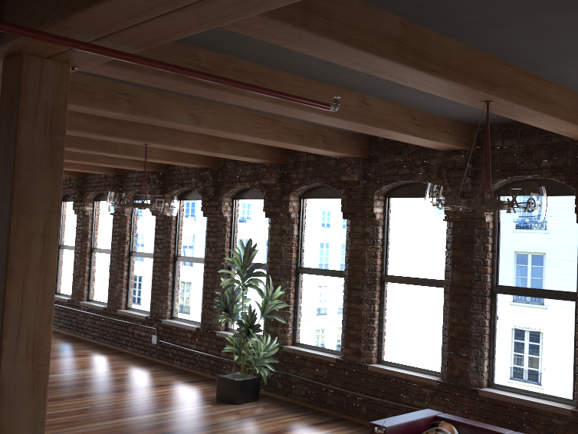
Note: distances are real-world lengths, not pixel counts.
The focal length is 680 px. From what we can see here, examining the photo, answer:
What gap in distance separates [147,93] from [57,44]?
271 cm

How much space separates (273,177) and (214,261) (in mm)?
1926

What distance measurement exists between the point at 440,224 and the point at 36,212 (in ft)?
16.0

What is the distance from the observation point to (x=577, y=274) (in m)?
6.44

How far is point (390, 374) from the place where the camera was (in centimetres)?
774

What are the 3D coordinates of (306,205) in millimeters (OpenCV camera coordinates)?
(234, -162, 9191)

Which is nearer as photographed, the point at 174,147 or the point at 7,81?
the point at 7,81

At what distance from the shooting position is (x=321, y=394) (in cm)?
851

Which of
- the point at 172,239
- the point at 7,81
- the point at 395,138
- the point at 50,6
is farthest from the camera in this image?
the point at 172,239

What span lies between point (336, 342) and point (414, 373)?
1308 millimetres

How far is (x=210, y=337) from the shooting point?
10.3m

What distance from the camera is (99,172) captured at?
12.2 meters

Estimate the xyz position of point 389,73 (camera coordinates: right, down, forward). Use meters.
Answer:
(0.60, -0.85, 4.01)

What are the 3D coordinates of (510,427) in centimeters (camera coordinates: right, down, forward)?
(217, 205, 665)

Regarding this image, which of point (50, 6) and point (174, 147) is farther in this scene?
point (174, 147)

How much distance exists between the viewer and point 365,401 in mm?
8001

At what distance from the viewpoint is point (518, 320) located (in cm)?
684

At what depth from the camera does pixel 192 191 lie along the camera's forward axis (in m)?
11.1

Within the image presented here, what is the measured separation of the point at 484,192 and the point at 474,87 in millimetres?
679

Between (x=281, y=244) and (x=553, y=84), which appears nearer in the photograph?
(x=553, y=84)

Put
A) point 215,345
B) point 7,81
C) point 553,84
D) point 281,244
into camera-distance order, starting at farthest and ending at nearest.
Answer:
point 215,345, point 281,244, point 553,84, point 7,81

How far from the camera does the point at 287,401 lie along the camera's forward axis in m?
8.91

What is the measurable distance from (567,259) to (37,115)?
5.00 m
